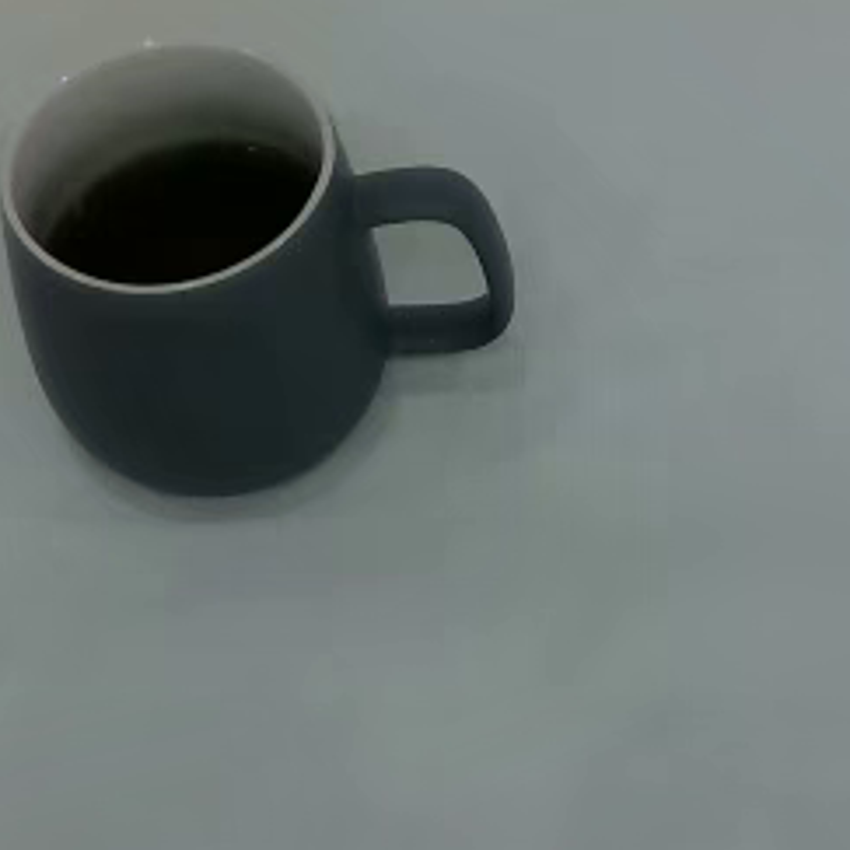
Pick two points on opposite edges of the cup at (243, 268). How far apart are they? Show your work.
Physical size ≈ 11.3 cm
Opposite edges: (103, 67), (353, 425)
Size in pixels = √((353 - 103)² + (425 - 67)²) = 437 px
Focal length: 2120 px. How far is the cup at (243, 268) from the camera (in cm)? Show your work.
Distance = focal length · physical size / size in pixels = 2120 · 11.3 / 437 = 54.8 cm
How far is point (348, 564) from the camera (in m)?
0.567
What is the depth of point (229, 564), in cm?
56.8
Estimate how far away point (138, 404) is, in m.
0.545
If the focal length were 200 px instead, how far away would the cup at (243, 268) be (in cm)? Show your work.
Distance = focal length · physical size / size in pixels = 200 · 11.3 / 437 = 5.2 cm
